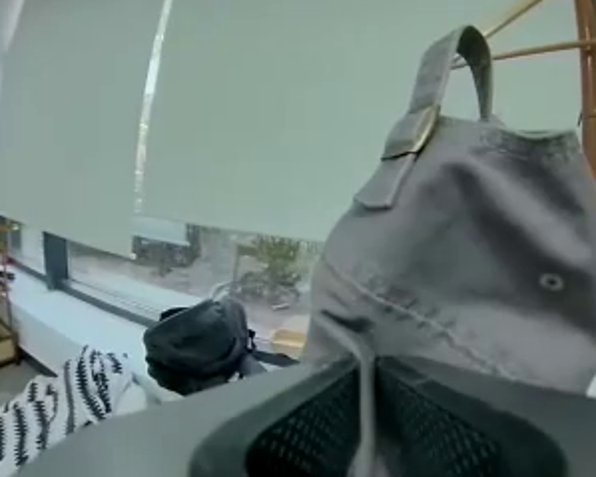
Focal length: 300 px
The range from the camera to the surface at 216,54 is 103 cm.
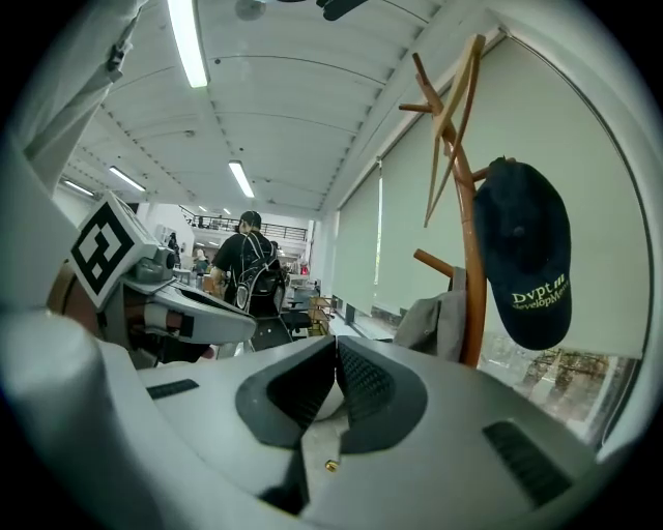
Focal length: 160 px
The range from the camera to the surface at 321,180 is 294 cm.
